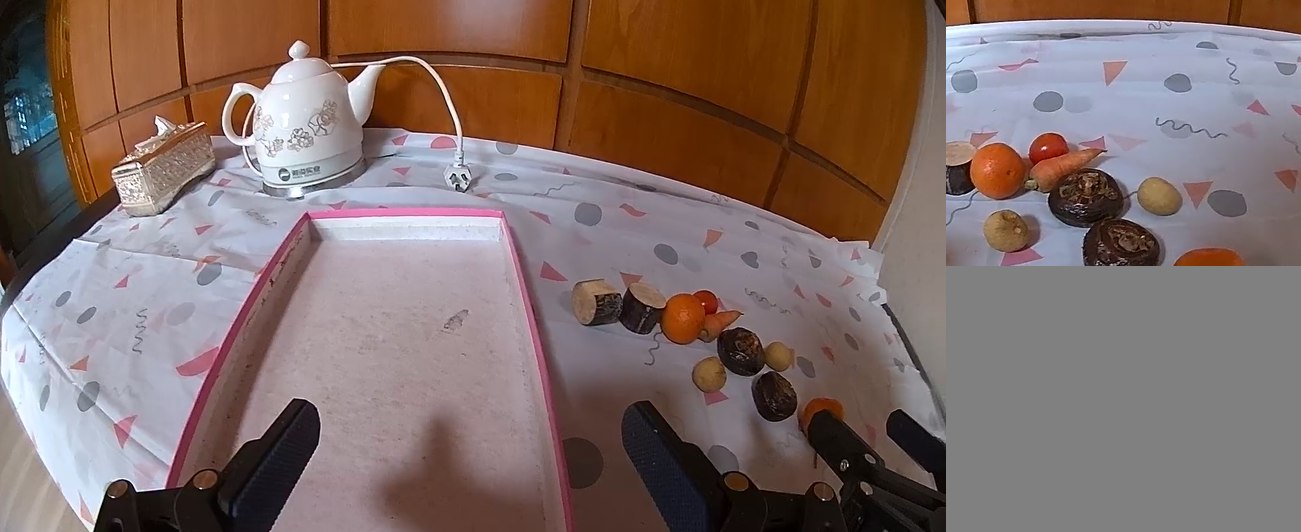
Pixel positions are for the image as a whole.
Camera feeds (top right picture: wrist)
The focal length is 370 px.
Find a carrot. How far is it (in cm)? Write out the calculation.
Position in the image: (1068, 166)
Edges: (1028, 187), (1087, 148)
Size in the image = sqrt((1087 - 1028)^2 + (187 - 148)^2) = 71 px
True size: about 5.2 cm
Depth = focal length * true size / size in the image = 370 * 5.2 / 71 = 27.1 cm
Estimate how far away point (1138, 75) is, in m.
0.373
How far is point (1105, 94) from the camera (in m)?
0.372
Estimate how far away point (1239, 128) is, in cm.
32.8
